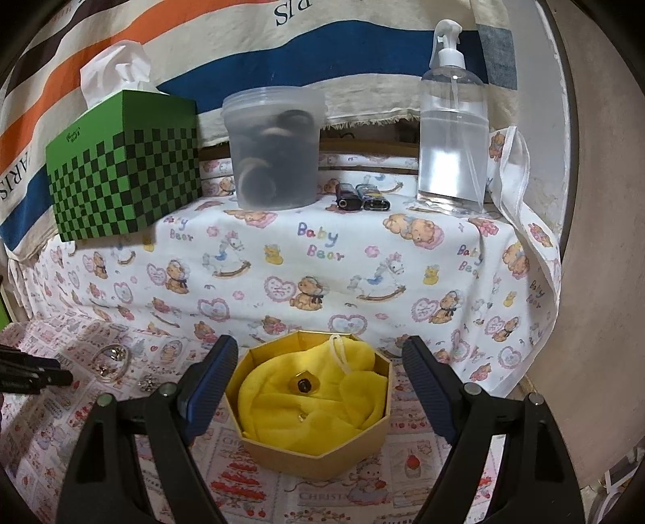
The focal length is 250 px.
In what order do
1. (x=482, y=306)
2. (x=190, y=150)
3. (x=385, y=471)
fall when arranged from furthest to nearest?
(x=190, y=150), (x=482, y=306), (x=385, y=471)

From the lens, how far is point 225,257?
20.5 centimetres

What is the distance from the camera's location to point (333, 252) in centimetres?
18.7

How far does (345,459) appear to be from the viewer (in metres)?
0.120

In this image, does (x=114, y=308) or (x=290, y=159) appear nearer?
(x=290, y=159)

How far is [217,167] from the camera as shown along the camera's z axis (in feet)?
0.893

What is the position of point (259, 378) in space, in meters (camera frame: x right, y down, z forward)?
(-0.049, 0.085, 0.181)

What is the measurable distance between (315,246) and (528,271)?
212 mm

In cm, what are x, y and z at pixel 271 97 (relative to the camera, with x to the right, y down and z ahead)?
(-3.7, -13.3, 15.2)

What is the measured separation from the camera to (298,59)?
192mm

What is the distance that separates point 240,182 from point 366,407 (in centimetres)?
20.6

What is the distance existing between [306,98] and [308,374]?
226mm

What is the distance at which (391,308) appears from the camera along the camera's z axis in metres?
0.206

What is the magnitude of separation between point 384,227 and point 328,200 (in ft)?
0.236

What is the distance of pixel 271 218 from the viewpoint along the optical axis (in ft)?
0.613

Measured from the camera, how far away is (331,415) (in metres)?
0.147

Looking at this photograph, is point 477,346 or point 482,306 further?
point 477,346

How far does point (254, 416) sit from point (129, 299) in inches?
8.38

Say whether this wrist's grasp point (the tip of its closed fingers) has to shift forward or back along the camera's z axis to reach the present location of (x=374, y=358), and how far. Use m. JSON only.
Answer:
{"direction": "forward", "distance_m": 0.048}

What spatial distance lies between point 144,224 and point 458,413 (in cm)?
25.3

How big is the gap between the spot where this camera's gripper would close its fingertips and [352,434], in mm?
68

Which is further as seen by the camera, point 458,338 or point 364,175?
point 364,175

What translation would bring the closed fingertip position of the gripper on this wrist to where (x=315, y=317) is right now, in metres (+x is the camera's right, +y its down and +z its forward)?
(-0.006, 0.005, 0.098)

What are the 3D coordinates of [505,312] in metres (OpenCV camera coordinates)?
(0.196, 0.044, 0.206)

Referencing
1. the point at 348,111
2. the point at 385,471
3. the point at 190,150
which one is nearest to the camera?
the point at 385,471

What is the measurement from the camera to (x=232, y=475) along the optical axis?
0.405ft

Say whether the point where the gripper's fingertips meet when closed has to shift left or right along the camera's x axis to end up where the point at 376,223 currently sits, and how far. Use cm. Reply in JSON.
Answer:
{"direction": "right", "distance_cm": 4.1}
